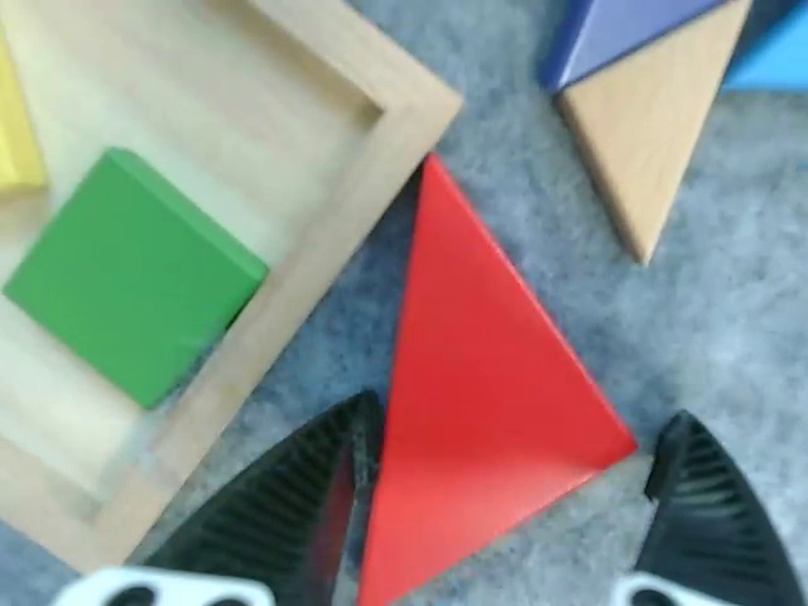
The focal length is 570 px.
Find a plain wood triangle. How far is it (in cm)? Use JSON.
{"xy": [638, 114], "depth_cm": 9.7}
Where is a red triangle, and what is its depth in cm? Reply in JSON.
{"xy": [500, 423], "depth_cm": 10.9}
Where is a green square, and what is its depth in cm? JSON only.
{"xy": [133, 277], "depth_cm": 10.4}
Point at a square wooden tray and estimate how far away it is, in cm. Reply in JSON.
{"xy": [279, 110], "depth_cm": 10.6}
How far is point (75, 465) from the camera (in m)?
0.121
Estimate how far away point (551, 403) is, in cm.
10.8
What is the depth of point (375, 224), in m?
0.112
